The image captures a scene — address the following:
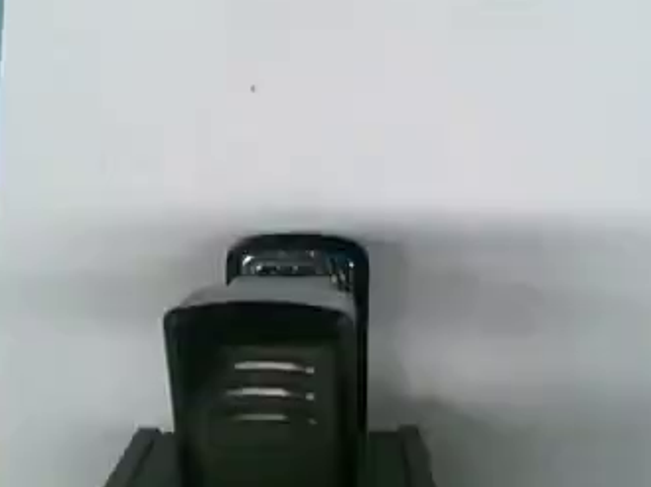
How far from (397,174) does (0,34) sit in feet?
0.398

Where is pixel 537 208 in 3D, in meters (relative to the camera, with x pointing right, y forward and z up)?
(0.058, 0.208, 0.010)

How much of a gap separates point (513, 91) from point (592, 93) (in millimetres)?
21

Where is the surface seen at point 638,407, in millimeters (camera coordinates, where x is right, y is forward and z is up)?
(86, 209, -45)

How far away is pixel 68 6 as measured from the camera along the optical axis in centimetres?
21.6

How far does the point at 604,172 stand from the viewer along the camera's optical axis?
20.5 centimetres

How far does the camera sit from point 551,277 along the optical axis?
20.9 centimetres

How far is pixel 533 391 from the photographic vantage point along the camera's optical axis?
21.2 cm

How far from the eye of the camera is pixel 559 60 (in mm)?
204

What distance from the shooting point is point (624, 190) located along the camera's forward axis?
20.5cm

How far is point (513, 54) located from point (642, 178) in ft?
0.158

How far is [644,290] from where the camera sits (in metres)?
0.207

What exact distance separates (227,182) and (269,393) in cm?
10.2

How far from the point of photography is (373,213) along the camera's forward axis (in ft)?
0.695

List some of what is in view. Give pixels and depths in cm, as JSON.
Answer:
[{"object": "white rectangular paper sheet", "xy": [541, 160], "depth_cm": 20.7}, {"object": "elongated stapler", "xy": [271, 426], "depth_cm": 12.4}]
